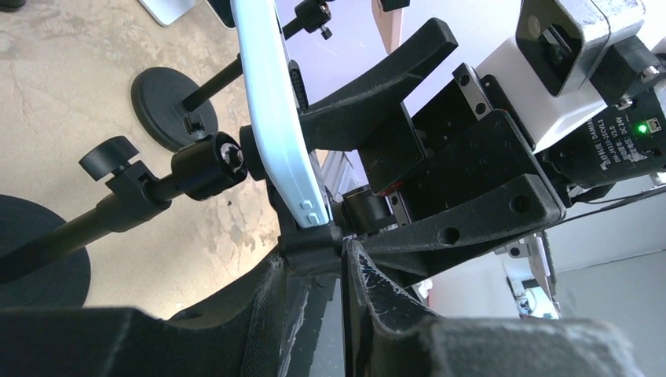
Is the stand at pixel column 206, row 163 still farther away than 6.5 centimetres along the line the tool tip is pointing? Reply YES or NO.
NO
The stand at pixel column 206, row 163: left or right of the hand? Answer in a sentence.
To line up with the stand at pixel column 206, row 163, the gripper must shift left.
